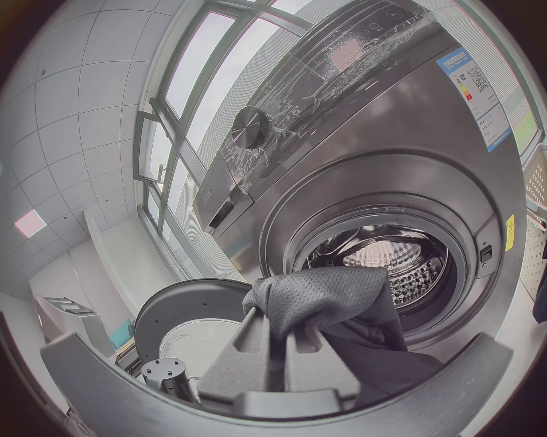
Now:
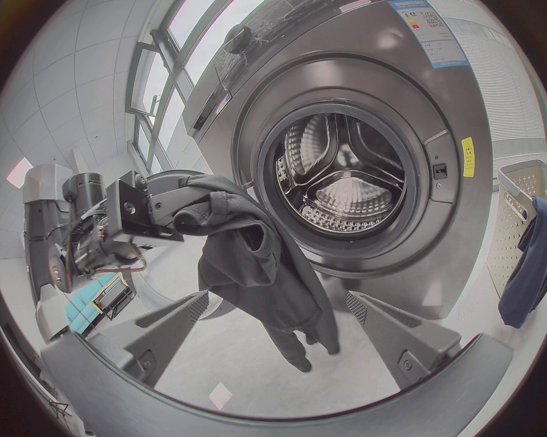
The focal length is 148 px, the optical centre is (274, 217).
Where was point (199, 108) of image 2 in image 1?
[215, 209]
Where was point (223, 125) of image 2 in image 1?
[245, 230]
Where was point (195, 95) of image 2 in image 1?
[205, 191]
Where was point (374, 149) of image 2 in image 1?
hidden
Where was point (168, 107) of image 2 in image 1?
[174, 175]
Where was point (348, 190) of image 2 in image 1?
[378, 253]
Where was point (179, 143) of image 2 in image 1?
[188, 210]
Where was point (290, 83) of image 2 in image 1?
[329, 189]
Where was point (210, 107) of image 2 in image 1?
[226, 208]
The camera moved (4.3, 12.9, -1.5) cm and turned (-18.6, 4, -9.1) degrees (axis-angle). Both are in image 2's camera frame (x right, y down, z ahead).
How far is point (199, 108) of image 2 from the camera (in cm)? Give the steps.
In image 1: (215, 209)
Lens distortion: too large to triangulate
Estimated depth ≈ 28.1 cm
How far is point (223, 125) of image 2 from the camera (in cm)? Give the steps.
In image 1: (245, 230)
Lens distortion: too large to triangulate
Estimated depth ≈ 29.1 cm
